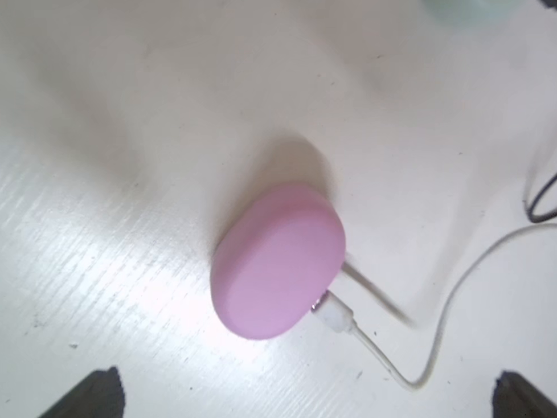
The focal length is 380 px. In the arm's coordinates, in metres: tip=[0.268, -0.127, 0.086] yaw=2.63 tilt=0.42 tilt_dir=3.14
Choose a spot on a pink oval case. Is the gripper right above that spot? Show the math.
Pink oval case: pixel (279, 256)
Going straight down, the gripper lands at: (251, 278)
Offset right in the image ≈ 0.011 m
Offset up in the image ≈ 0.007 m
Image right, in the arm's axes = (cos(yaw), sin(yaw)) = (cos(2.63), sin(2.63)) = (-0.872, 0.490)
Image up, in the arm's axes = (-sin(yaw), cos(yaw)) = (-0.490, -0.872)
Move = offset right × image right + offset up × image up = 0.011 × (-0.872, 0.490) + 0.007 × (-0.490, -0.872) = (-0.013, -0.001) m
Goal = tip + move = (0.268, -0.127) + (-0.013, -0.001) = (0.255, -0.128) m
Length of the move = √((-0.013)² + (-0.001)²) = 0.013 m
Lined up (within 0.02 m)? 0.013 < 0.02, so yes
